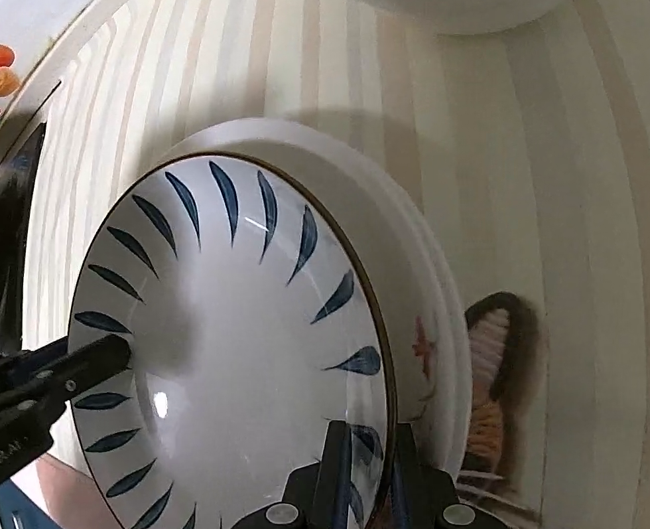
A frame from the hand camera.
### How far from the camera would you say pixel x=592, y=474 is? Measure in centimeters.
Somewhere near 10.3 centimeters.

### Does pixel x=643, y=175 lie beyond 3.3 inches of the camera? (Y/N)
Y

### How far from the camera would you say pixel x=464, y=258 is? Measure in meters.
Depth: 0.138 meters.

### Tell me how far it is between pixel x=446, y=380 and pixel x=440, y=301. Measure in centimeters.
approx 2.3 centimeters

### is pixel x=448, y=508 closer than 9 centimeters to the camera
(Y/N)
Y

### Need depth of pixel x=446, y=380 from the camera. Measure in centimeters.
I'd estimate 10.8 centimeters.

